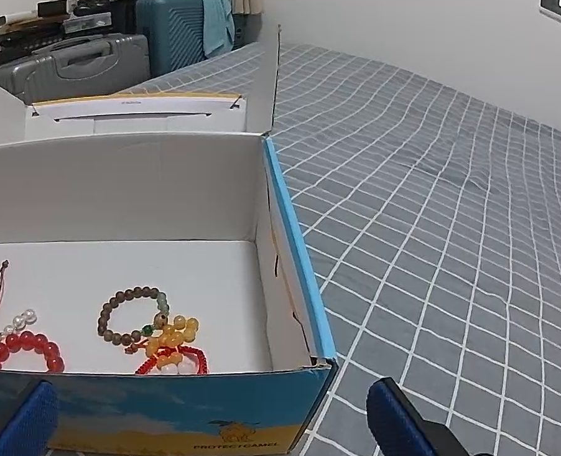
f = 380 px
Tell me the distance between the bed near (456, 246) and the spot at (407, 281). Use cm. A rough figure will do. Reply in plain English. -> Approximately 13 cm.
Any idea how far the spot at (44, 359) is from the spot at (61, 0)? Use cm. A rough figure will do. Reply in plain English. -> Looks like 99 cm.
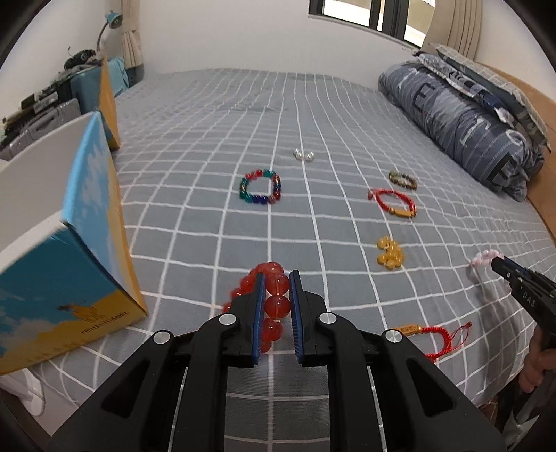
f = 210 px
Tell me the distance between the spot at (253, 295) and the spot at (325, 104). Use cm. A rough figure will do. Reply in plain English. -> Approximately 82 cm.
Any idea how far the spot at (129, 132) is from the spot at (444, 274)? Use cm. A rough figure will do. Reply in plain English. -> Looks like 70 cm.
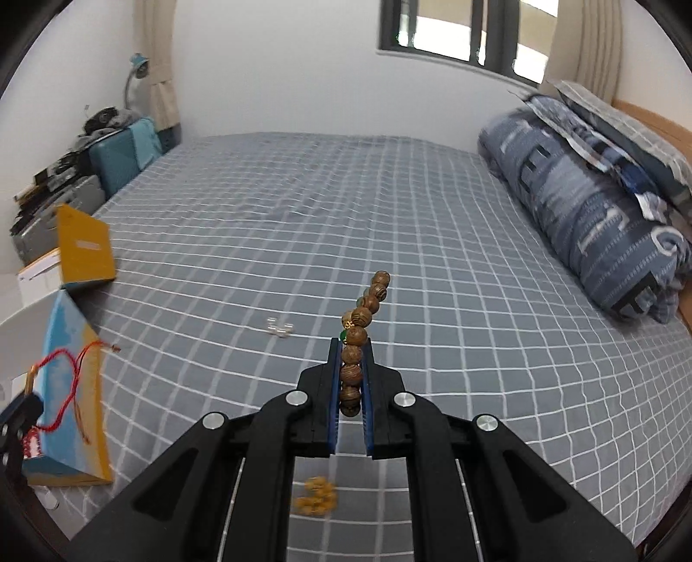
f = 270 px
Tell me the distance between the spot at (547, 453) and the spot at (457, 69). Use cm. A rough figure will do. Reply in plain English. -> Approximately 118 cm.
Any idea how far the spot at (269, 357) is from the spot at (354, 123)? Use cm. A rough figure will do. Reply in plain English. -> Looks like 99 cm.
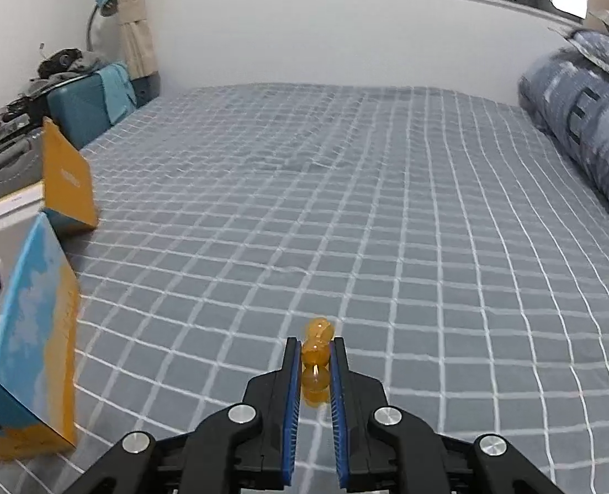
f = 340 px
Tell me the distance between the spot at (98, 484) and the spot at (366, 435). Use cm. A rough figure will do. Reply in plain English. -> Approximately 6 cm.
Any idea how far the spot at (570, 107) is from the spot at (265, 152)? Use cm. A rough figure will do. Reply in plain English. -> Looks like 79 cm.
